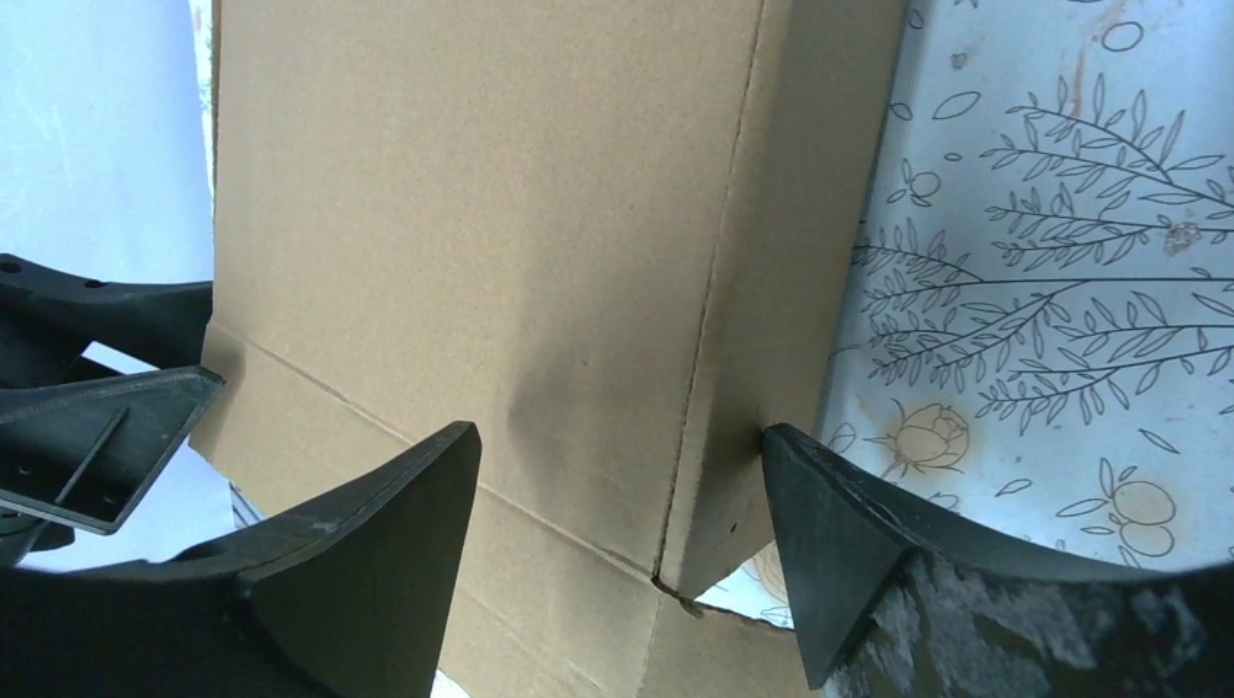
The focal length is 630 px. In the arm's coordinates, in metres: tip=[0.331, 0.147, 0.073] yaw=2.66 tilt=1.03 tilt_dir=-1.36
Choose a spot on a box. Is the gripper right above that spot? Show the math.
Box: pixel (542, 185)
Where the gripper would land: (619, 433)
Offset right in the picture ≈ -0.015 m
Offset up in the picture ≈ 0.057 m
Picture right, in the arm's axes = (cos(yaw), sin(yaw)) = (cos(2.66), sin(2.66)) = (-0.886, 0.463)
Picture up, in the arm's axes = (-sin(yaw), cos(yaw)) = (-0.463, -0.886)
Move = offset right · picture right + offset up · picture up = -0.015 · (-0.886, 0.463) + 0.057 · (-0.463, -0.886) = (-0.013, -0.057) m
New position = tip + move = (0.331, 0.147) + (-0.013, -0.057) = (0.318, 0.090) m
Distance to move = √((-0.013)² + (-0.057)²) = 0.058 m
Lined up (within 0.02 m)? 0.058 ≥ 0.02, so no
